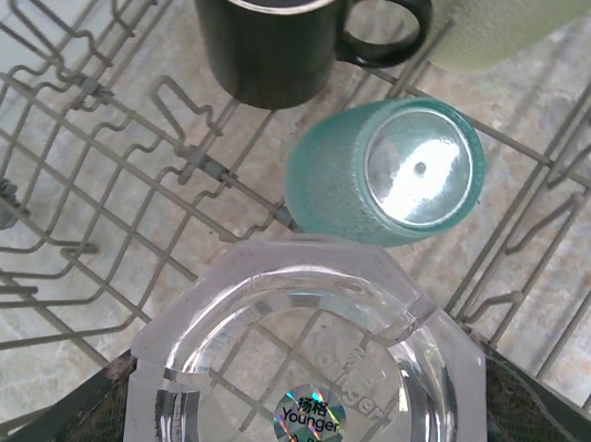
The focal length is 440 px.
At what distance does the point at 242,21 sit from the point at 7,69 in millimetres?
293

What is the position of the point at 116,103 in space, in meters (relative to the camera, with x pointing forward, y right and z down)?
(0.345, -0.142, -0.094)

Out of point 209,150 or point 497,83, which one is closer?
point 497,83

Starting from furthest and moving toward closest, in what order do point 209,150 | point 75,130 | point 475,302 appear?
point 209,150 > point 75,130 > point 475,302

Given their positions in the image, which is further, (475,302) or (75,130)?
(75,130)

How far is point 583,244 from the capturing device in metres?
0.263

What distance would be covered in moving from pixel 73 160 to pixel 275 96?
0.193m

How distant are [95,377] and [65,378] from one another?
29.0 centimetres

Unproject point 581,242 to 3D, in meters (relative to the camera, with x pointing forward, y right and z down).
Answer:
(0.264, 0.176, 0.013)

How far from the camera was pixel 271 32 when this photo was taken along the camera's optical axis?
0.608 ft

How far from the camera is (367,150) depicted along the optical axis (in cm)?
16.4

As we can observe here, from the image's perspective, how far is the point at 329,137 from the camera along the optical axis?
0.193m

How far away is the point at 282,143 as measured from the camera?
31.3 cm

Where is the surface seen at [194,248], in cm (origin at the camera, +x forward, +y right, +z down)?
(31.4, -7.3, 2.0)

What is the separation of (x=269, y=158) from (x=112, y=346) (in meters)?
0.177

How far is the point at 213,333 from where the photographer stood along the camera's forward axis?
8.6cm

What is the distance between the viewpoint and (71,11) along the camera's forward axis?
36.7 centimetres

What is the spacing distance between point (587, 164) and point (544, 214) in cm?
4.2

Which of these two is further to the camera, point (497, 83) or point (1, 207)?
point (1, 207)

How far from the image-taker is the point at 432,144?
16.5 centimetres

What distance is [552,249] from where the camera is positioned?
264mm

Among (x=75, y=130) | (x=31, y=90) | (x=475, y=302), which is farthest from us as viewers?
(x=31, y=90)
